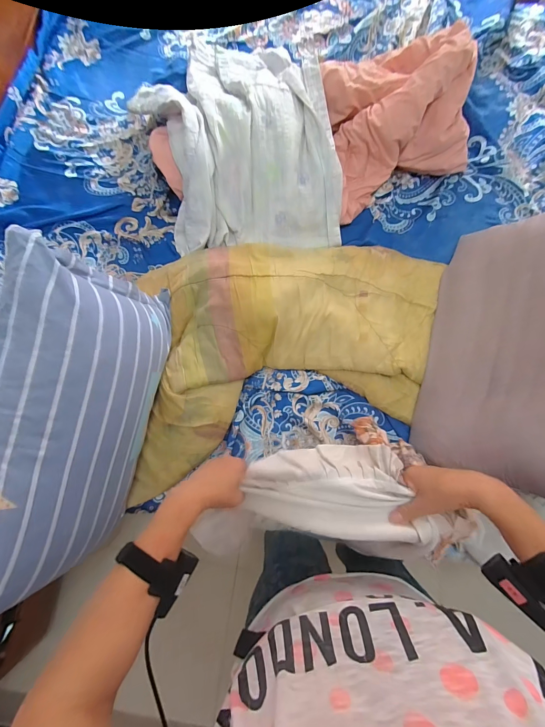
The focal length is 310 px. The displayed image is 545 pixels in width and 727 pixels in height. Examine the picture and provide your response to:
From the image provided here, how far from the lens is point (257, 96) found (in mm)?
807

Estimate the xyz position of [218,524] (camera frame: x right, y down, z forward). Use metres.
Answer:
(-0.088, 0.261, 0.500)

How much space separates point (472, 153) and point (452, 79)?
261 millimetres

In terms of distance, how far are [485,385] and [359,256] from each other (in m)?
0.47

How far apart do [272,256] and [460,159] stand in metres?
0.66

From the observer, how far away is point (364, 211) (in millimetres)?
948

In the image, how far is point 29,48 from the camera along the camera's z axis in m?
1.03

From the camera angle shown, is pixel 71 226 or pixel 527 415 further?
pixel 71 226

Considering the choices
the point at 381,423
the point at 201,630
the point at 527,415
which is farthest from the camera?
the point at 201,630

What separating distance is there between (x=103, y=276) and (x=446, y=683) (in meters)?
0.77

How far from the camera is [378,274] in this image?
0.86 metres

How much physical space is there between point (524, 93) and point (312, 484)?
55.80 inches

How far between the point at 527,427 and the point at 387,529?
36.9 cm

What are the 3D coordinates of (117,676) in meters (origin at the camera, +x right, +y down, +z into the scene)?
(-0.146, 0.294, 0.289)

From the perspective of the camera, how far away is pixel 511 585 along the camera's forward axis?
1.144ft

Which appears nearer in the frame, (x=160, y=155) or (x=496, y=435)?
(x=496, y=435)

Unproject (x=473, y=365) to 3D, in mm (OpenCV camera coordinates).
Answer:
(487, 4, 744)

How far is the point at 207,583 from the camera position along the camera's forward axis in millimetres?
1224

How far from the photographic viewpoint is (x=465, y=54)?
0.77 meters

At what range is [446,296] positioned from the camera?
33.11 inches

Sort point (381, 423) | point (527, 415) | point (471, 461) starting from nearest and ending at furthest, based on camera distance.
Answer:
point (527, 415)
point (471, 461)
point (381, 423)

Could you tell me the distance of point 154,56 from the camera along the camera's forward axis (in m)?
1.07
